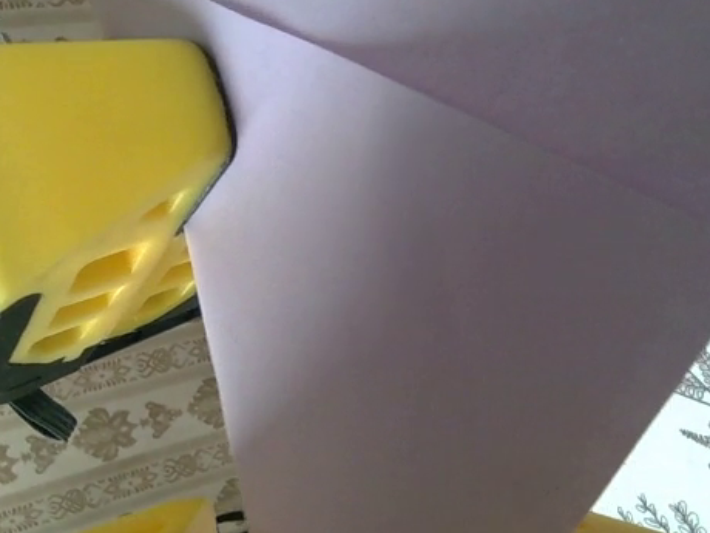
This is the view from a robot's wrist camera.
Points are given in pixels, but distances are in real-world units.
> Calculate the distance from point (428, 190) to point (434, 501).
Around 3.7 centimeters, point to point.
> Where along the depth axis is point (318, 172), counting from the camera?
About 7.1 centimeters.
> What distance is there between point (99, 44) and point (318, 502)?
I get 6.4 centimeters.
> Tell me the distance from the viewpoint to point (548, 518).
Maybe 6.8 centimeters.
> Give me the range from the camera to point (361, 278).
Around 7.0 centimeters.
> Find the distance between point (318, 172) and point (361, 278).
I get 1.3 centimeters.
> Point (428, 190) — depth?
Roughly 6.6 centimeters.
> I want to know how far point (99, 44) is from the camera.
Maybe 7.3 centimeters.
